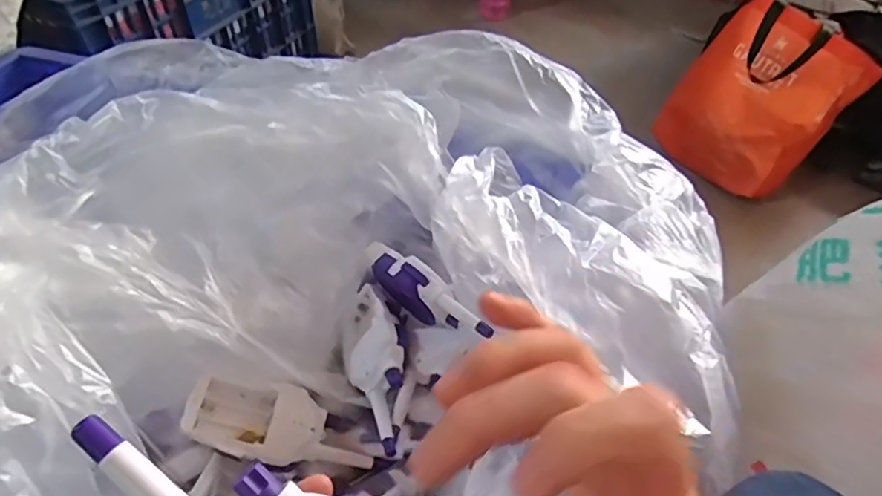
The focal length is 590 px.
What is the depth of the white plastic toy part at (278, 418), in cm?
48.7
